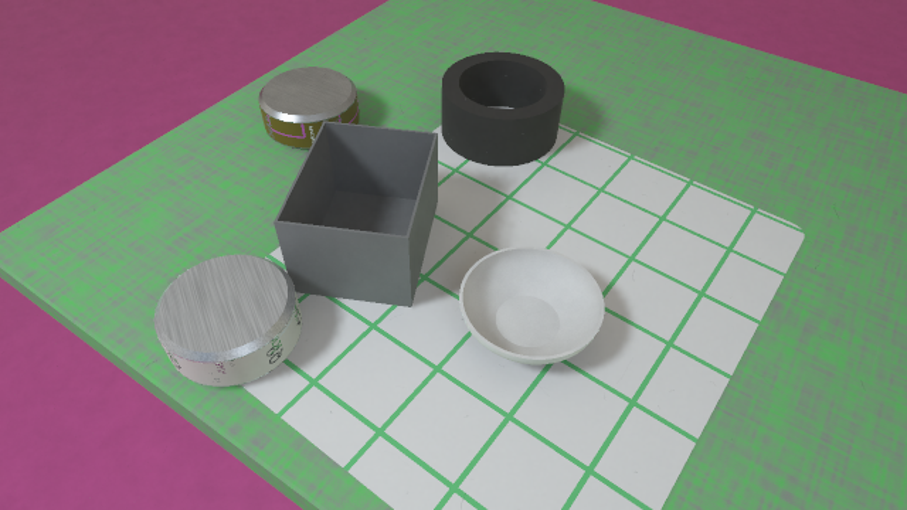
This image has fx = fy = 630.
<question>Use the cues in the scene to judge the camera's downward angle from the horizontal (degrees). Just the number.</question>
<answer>47</answer>
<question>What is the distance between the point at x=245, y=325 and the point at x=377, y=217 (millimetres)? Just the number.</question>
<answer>149</answer>
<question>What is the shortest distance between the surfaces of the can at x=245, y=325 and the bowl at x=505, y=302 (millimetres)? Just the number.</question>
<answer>103</answer>
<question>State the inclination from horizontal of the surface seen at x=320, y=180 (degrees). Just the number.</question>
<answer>90</answer>
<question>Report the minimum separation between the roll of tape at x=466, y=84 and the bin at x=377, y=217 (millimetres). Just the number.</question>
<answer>60</answer>
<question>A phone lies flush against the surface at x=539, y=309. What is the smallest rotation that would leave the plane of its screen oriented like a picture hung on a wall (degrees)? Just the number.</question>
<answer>90</answer>
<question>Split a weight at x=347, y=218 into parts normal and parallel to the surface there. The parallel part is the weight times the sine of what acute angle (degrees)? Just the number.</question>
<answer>0</answer>
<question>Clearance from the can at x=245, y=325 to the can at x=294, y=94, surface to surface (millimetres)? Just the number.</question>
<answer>151</answer>
